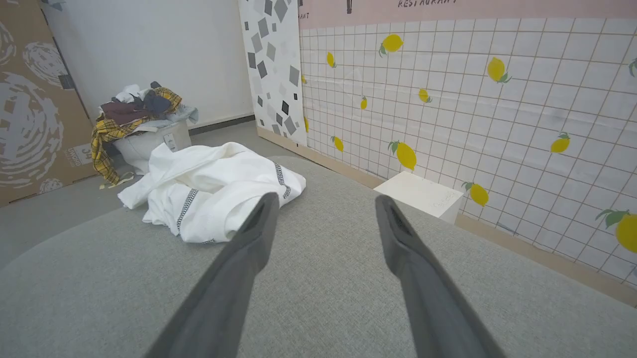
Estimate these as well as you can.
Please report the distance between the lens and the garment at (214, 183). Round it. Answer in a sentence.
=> Along the camera's viewing axis, the garment at (214, 183) is 33 cm out.
